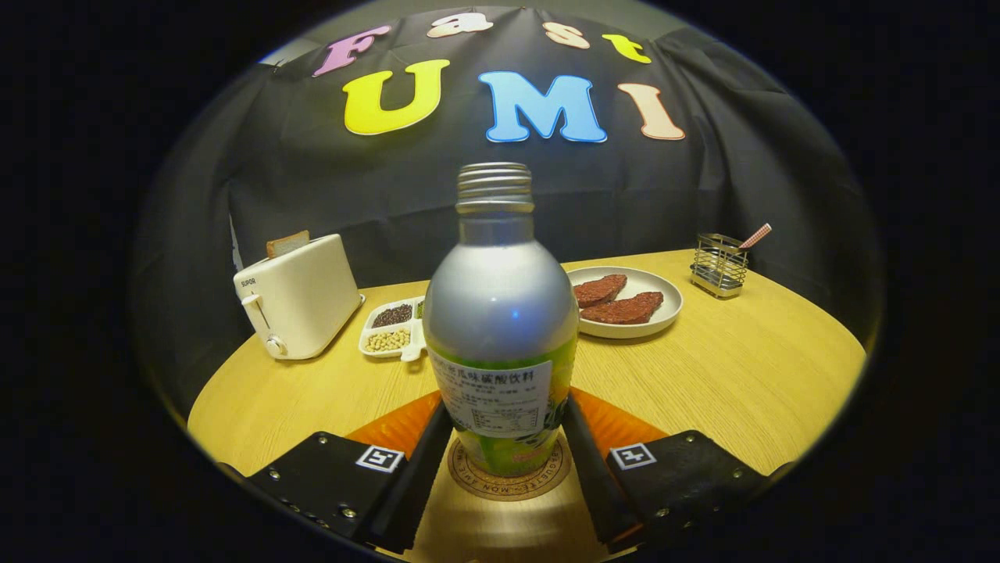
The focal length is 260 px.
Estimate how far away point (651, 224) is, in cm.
67.7
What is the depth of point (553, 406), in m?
0.100
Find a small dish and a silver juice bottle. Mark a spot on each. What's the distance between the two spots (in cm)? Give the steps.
Small dish: at (644, 282), depth ≈ 37.9 cm
Silver juice bottle: at (501, 311), depth ≈ 7.7 cm
Difference across the image ≈ 22.6 cm
Depth difference = 37.9 − 7.7 = 30.2 cm
Total distance = √(difference across the image² + depth difference²) = √(22.6² + 30.2²) = 37.7 cm
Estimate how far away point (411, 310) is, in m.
0.382
